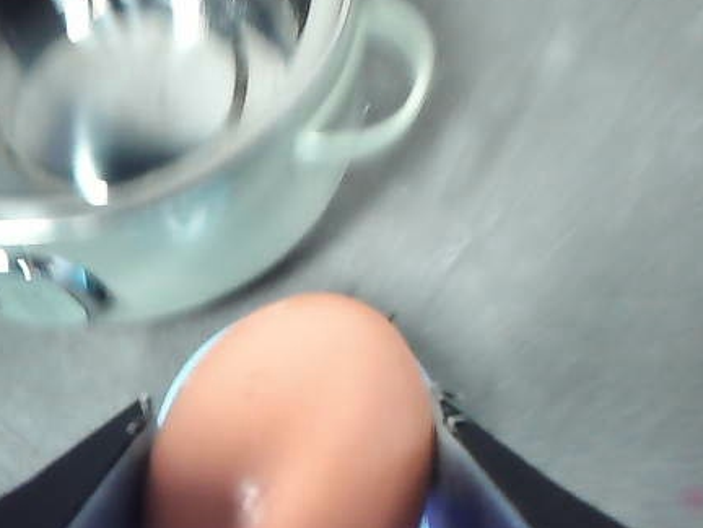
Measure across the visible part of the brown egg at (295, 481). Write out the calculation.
True size ≈ 4.2 cm
Endpoints: (152, 461), (424, 500)
Apparent size = √((424 − 152)² + (500 − 461)²) = 275 px
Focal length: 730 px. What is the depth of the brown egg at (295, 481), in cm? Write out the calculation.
Depth = focal length × true size ÷ apparent size = 730 × 4.2 ÷ 275 = 11.1 cm
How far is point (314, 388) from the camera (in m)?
0.108
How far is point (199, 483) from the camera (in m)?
0.104
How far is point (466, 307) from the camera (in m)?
0.369
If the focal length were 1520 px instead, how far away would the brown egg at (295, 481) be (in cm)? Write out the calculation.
Depth = focal length × true size ÷ apparent size = 1520 × 4.2 ÷ 275 = 23.2 cm
